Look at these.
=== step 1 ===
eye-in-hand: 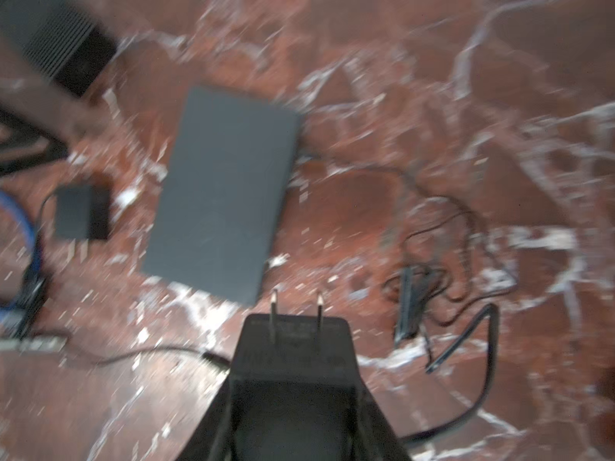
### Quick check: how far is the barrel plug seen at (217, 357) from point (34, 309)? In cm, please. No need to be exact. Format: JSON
{"answer_cm": 18}

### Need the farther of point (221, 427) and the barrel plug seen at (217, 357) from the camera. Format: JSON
{"answer": "barrel plug seen at (217, 357)"}

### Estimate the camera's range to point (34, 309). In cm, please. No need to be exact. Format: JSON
{"answer_cm": 23}

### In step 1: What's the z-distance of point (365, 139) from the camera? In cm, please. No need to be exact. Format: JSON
{"answer_cm": 24}

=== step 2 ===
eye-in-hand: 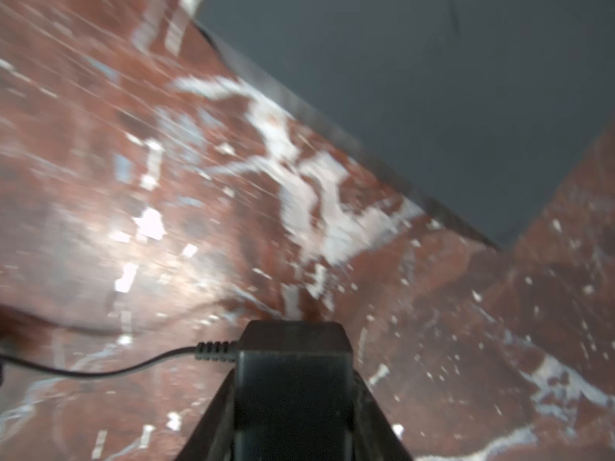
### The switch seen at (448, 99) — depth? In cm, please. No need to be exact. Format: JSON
{"answer_cm": 7}

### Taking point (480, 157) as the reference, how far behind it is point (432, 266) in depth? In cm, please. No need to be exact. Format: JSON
{"answer_cm": 3}

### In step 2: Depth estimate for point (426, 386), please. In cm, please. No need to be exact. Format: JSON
{"answer_cm": 12}

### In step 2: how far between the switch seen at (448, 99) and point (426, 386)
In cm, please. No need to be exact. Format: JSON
{"answer_cm": 11}

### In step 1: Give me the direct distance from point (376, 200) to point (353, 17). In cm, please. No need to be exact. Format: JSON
{"answer_cm": 16}

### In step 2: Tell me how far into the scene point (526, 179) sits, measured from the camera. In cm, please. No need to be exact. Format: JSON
{"answer_cm": 8}

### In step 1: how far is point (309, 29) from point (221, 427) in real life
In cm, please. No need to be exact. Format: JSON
{"answer_cm": 29}

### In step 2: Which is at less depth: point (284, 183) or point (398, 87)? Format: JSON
{"answer": "point (398, 87)"}

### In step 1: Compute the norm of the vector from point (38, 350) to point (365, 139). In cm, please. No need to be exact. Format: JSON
{"answer_cm": 36}

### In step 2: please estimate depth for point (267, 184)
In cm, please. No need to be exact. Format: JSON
{"answer_cm": 9}

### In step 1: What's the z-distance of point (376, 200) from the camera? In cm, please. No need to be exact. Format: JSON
{"answer_cm": 24}

